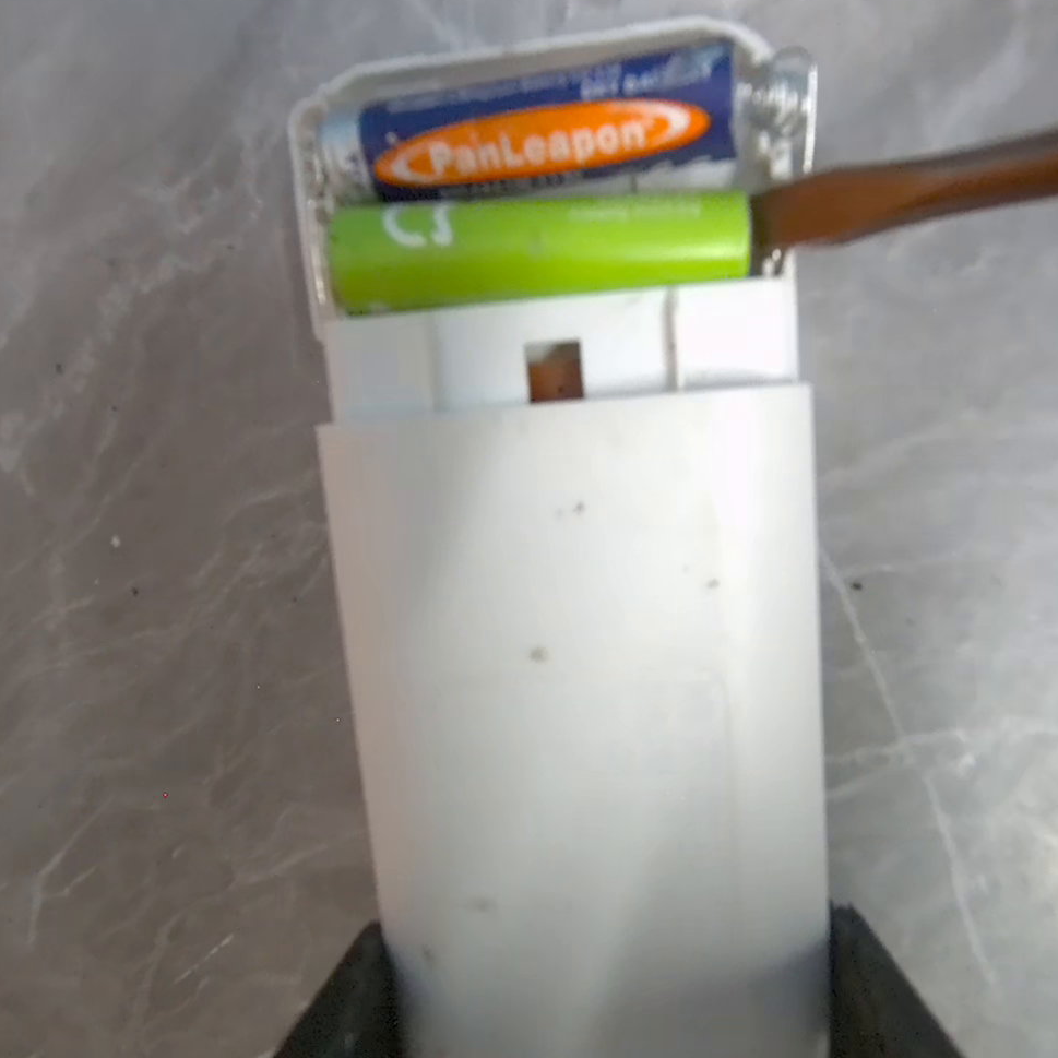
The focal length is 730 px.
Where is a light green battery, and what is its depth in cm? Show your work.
Position in the image: (449, 253)
Opposite edges: (328, 262), (750, 229)
Apparent span = sqrt((750 - 328)**2 + (262 - 229)**2) = 423 px
Actual span ~ 4.3 cm
Distance from the camera = focal length * actual span / apparent span = 730 * 4.3 / 423 = 7.4 cm
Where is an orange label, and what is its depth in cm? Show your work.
Position in the image: (550, 139)
Opposite edges: (377, 163), (709, 119)
Apparent span = sqrt((709 - 377)**2 + (163 - 119)**2) = 335 px
Actual span ~ 3.4 cm
Distance from the camera = focal length * actual span / apparent span = 730 * 3.4 / 335 = 7.4 cm
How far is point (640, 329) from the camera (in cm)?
7.4
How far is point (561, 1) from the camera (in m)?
0.086
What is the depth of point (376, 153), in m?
0.075
